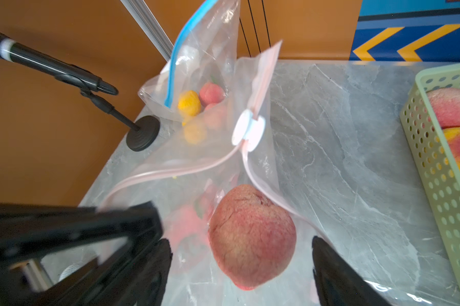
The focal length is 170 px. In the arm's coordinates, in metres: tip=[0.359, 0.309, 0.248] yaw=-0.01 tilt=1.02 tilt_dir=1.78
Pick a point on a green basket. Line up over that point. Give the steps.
Green basket: at (444, 186)
Spot straight below the gripper: (247, 248)
Error right in the picture: about 0.207 m
Error up in the picture: about 0.068 m
Picture right, in the arm's axes = (cos(yaw), sin(yaw)) = (cos(-0.01), sin(-0.01)) = (1.000, -0.010)
Picture up, in the arm's axes = (-sin(yaw), cos(yaw)) = (0.010, 1.000)
Move = error right * picture right + error up * picture up = 0.207 * (1.000, -0.010) + 0.068 * (0.010, 1.000) = (0.208, 0.066) m
Target = tip + move = (0.359, 0.309) + (0.208, 0.066) = (0.567, 0.375) m
Distance to move = sqrt(0.208^2 + 0.066^2) = 0.218 m
Already lined up (within 0.02 m)? 0.218 >= 0.02, so no
